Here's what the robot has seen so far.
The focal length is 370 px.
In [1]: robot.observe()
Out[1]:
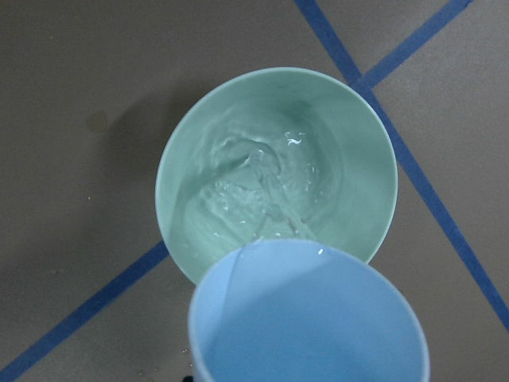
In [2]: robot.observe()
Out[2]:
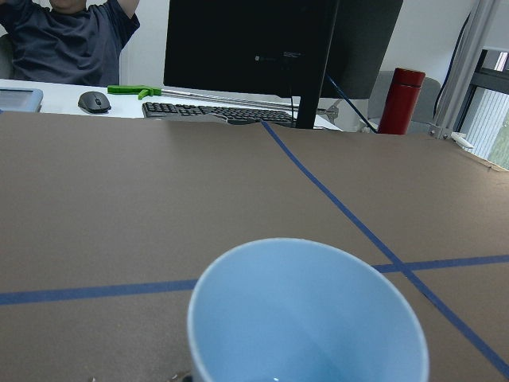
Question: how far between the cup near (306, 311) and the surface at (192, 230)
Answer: 16.1 cm

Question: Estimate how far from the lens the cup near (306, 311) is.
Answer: 17.6 cm

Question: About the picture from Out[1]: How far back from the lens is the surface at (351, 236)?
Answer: 20.4 cm

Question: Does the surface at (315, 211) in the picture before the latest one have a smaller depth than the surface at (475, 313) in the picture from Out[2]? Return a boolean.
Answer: true

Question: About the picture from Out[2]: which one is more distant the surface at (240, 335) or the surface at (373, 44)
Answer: the surface at (373, 44)

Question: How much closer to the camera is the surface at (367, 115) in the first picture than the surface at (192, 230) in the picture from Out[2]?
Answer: 13.9 cm

